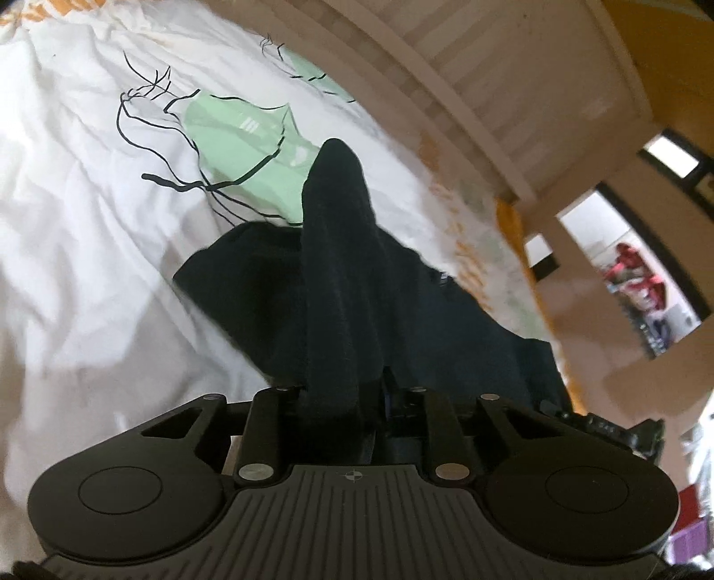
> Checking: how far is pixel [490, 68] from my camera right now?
85.1 centimetres
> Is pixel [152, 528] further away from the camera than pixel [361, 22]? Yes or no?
no
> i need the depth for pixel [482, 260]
68.4 centimetres
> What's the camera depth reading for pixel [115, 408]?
10.4 centimetres
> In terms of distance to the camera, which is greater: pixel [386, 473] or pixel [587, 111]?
pixel [587, 111]
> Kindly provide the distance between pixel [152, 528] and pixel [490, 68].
125.6 centimetres
